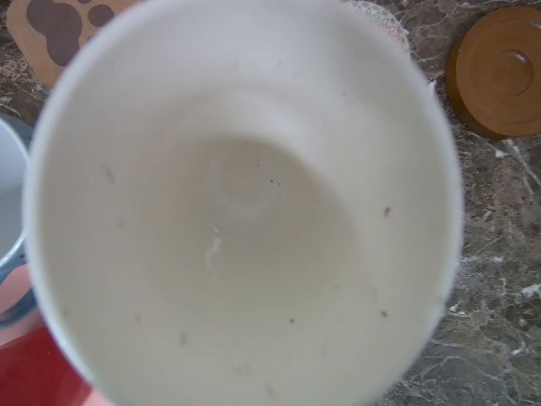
* **depth order point (x=31, y=77) vs point (x=491, y=15) - farther:** point (x=491, y=15)
* **point (x=31, y=77) distance from point (x=491, y=15):** 43.2 cm
* **point (x=102, y=25) depth value:** 19.6 cm
* **nearer item, point (x=84, y=384) vs point (x=408, y=48):** point (x=84, y=384)
* **dist point (x=84, y=384) to point (x=408, y=48):** 40.6 cm
